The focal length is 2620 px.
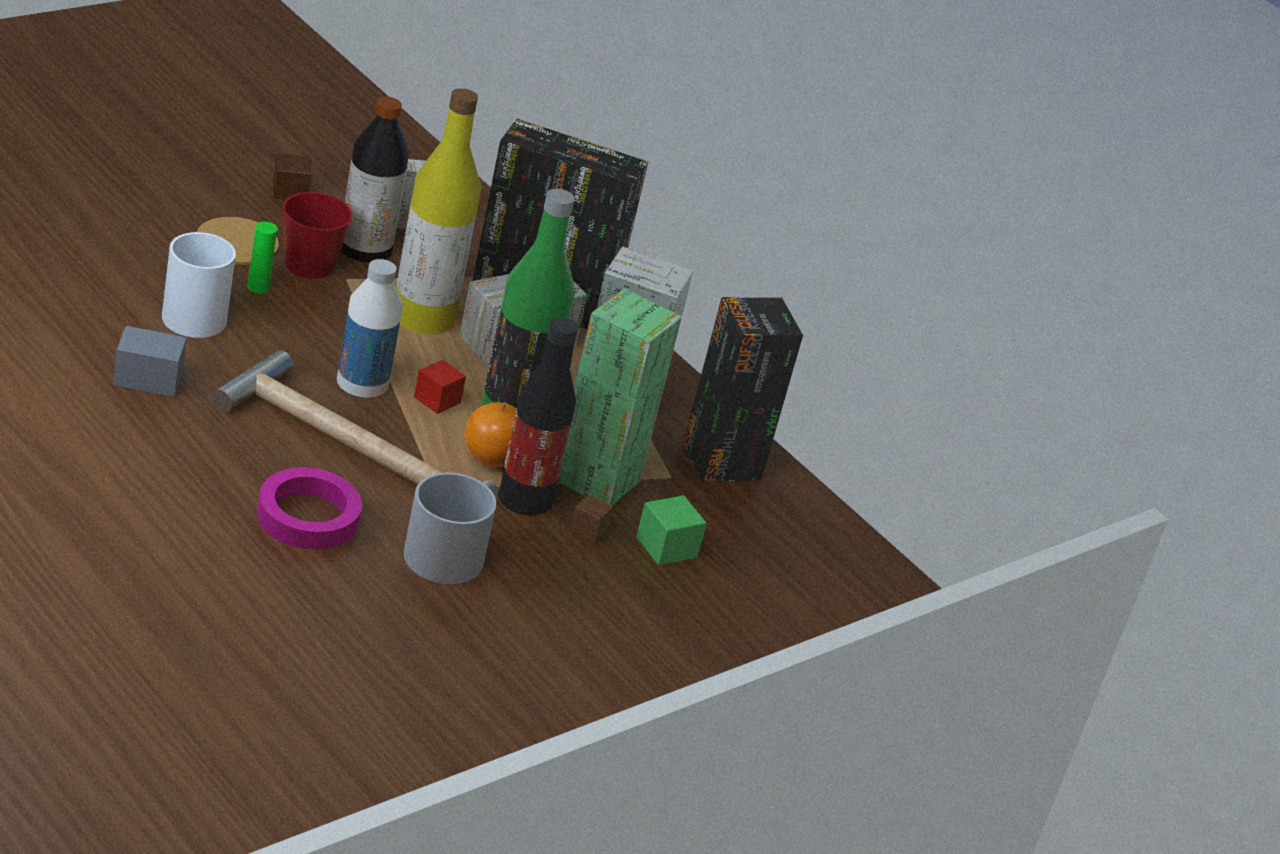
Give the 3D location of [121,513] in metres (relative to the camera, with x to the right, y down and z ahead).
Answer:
(-0.534, 0.089, 2.702)

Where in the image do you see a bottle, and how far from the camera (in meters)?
(440, 225), 2.988 meters

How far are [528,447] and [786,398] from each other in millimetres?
1747

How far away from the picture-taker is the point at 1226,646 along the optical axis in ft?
13.706

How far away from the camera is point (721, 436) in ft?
9.568

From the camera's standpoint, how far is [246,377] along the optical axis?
9.482 feet

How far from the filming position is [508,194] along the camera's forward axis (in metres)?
3.082

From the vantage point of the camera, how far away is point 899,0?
5.862 metres

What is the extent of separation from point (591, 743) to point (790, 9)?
3742 mm

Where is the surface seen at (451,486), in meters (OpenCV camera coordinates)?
(-0.197, 0.062, 2.744)

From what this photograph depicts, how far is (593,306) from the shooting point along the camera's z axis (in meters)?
3.131

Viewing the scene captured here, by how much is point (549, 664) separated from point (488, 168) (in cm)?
238.2

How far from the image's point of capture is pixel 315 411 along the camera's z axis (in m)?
2.870

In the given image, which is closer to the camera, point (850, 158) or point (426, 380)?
point (426, 380)

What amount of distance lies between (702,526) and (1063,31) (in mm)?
3372

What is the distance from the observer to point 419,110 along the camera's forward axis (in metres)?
5.032

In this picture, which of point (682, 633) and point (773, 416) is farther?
point (773, 416)

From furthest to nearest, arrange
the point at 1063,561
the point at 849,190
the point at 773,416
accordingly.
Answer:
the point at 849,190 > the point at 773,416 > the point at 1063,561
